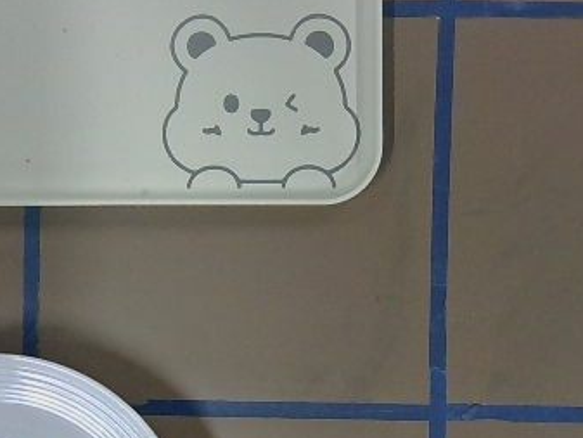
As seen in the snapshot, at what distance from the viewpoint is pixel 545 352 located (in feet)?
1.534

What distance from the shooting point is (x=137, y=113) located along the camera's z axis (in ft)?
1.597

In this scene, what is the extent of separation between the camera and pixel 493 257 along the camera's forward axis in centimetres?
47.2

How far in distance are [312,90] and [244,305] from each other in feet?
0.435

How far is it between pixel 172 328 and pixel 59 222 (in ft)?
0.301

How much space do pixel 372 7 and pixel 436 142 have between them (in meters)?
0.087

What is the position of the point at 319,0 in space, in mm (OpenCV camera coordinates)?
(17, -127, 484)

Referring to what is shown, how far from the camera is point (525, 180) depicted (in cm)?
47.4

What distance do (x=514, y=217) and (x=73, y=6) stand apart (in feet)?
0.943

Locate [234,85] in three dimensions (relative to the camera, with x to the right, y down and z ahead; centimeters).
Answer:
(-3.3, -7.8, 48.4)

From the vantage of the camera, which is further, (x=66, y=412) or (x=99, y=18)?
(x=99, y=18)

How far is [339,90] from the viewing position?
48.0 centimetres

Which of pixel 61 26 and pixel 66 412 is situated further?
pixel 61 26

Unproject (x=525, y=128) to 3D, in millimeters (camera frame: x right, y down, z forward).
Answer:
(137, -53, 475)

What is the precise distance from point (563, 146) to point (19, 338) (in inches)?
13.50

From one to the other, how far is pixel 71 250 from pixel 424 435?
238 millimetres

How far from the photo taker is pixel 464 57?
48.0cm

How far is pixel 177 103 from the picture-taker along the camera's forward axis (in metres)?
0.486

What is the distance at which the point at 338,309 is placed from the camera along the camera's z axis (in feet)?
1.561

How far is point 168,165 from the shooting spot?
48.4 cm
